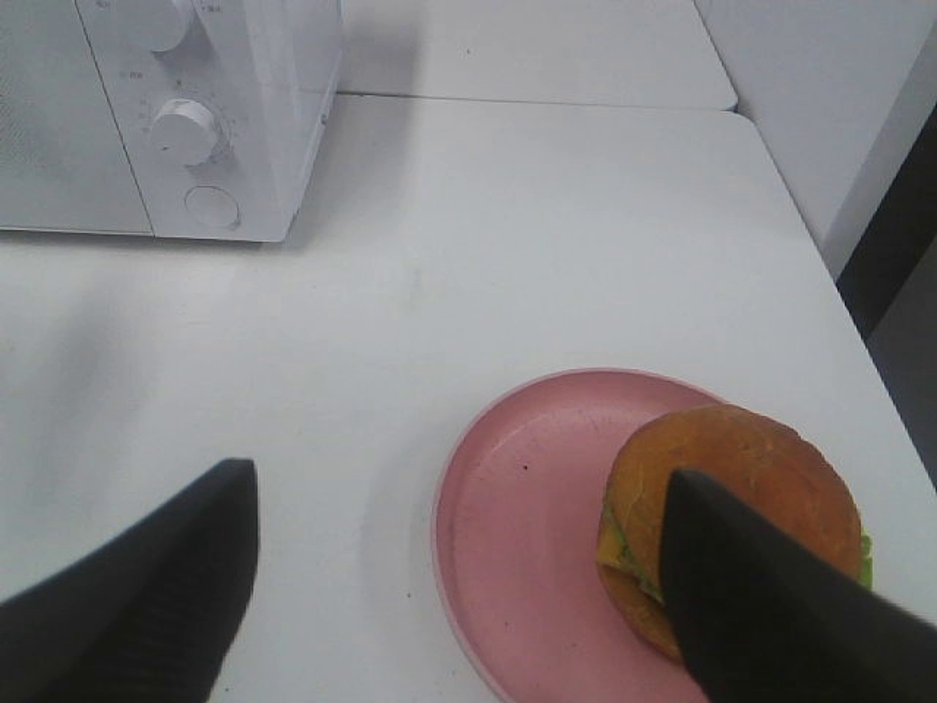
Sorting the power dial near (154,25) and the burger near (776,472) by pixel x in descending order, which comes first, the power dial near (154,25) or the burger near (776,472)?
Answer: the burger
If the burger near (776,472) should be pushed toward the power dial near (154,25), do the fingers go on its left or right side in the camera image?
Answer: right
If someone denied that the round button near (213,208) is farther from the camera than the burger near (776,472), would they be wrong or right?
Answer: wrong
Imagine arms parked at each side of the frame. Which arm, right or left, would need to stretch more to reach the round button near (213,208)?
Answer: right
